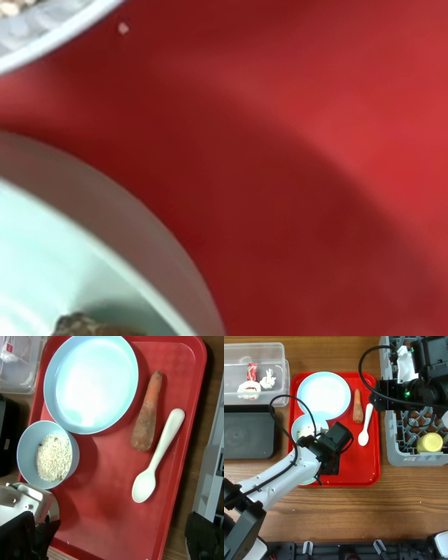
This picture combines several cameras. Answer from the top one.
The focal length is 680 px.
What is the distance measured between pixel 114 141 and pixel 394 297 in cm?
6.0

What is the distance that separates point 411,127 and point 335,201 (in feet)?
0.064

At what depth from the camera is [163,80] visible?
0.399 ft

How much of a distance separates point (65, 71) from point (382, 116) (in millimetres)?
57

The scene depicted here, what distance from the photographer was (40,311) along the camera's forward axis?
128mm

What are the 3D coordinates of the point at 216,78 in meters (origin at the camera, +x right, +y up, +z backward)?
(-0.001, 0.016, -0.121)

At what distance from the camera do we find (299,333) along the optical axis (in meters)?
0.130

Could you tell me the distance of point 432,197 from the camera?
0.397 ft

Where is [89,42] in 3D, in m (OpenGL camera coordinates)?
(-0.023, 0.022, -0.122)

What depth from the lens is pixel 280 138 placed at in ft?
0.399

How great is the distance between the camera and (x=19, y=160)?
11.5 cm

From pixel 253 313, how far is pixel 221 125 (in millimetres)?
38

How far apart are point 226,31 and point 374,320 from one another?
0.061 m

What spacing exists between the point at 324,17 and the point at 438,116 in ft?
0.088

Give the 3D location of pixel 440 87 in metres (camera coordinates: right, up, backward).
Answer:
(0.038, 0.014, -0.116)

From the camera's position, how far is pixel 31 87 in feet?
0.410

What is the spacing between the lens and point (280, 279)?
0.128 m

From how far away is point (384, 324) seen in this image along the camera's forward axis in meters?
0.128
